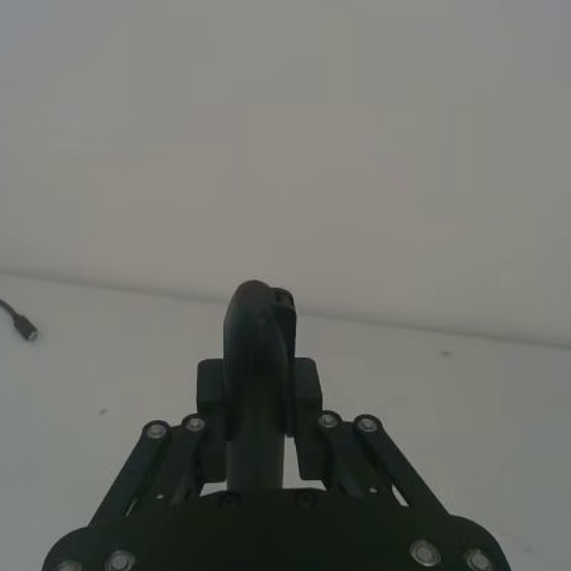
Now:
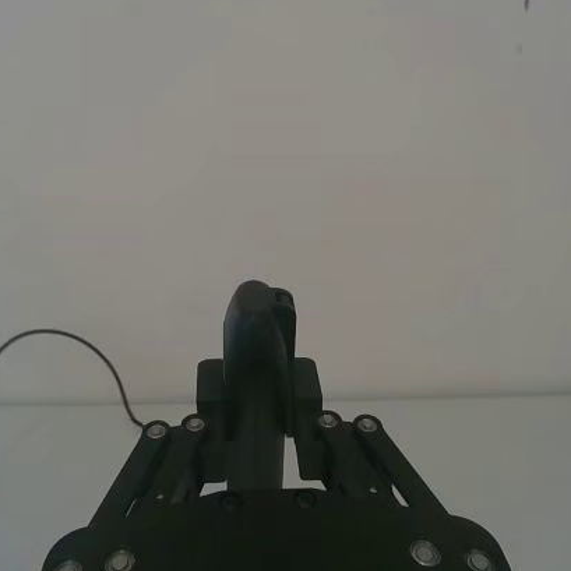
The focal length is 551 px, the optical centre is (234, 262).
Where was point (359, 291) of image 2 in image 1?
[255, 191]
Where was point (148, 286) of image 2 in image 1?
[24, 137]
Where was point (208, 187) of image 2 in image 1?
[120, 36]
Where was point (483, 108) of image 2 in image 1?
[428, 27]
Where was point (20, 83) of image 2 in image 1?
out of view
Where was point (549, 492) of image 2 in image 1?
[390, 408]
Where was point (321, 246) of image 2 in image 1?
[228, 134]
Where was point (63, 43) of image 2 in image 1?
out of view
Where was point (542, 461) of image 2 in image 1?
[388, 381]
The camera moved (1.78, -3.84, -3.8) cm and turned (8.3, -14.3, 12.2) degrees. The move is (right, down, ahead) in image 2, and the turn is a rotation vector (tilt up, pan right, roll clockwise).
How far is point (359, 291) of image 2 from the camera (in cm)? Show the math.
In image 1: (255, 191)
Lens distortion: small
With the camera's turn undone = (255, 191) rotated by (-8.3, 14.3, -12.2) degrees = (388, 252)
Parallax in y = 252 - 291 = -39 px
Pixels from centre = 252 - 262 = -10 px
Depth = (focal length · move down - pixels from centre · move ahead) / parallax = (551 · (-3.84) - (-10) · (-3.8)) / (-39) = (-2115.84 - 38) / (-39) = -2153.84 / (-39) = 55.2 cm
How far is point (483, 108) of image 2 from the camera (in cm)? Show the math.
In image 1: (428, 27)
Lens distortion: small
With the camera's turn undone = (428, 27) rotated by (-8.3, 14.3, -12.2) degrees = (531, 43)
Parallax in y = 43 - 108 = -65 px
Pixels from centre = 43 - 262 = -219 px
Depth = (focal length · move down - pixels from centre · move ahead) / parallax = (551 · (-3.84) - (-219) · (-3.8)) / (-65) = (-2115.84 - 832.2) / (-65) = -2948.04 / (-65) = 45.4 cm
